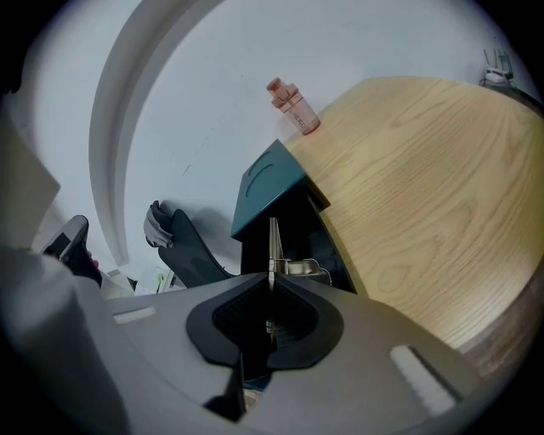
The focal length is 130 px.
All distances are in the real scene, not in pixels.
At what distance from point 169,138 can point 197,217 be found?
0.48m

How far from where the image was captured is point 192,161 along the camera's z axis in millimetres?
514

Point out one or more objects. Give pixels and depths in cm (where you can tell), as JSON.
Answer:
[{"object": "wooden table", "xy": [425, 187]}, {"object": "teal lid", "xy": [265, 185], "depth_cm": 20.9}, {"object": "pink bottle", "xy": [292, 105], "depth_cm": 29.7}, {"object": "black container", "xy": [292, 223]}]

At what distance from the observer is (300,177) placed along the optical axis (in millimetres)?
148

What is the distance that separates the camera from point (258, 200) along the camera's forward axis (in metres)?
0.20

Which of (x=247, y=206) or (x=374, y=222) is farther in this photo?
(x=247, y=206)

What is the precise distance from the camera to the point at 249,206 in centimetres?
21.0

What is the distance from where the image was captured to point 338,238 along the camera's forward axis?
0.474ft

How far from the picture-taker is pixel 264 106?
392mm

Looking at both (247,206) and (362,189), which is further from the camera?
(247,206)

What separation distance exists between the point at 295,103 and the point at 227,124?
0.28 meters

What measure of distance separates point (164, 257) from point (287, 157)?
1.03 m

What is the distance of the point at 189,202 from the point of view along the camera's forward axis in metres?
0.67

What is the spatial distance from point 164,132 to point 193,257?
0.64 m

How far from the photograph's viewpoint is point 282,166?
19.9 cm

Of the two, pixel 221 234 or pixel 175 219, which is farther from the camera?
pixel 221 234

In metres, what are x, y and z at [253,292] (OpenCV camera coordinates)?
(-0.013, 0.056, 0.083)

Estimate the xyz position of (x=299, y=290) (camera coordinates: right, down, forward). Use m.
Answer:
(0.018, 0.050, 0.076)
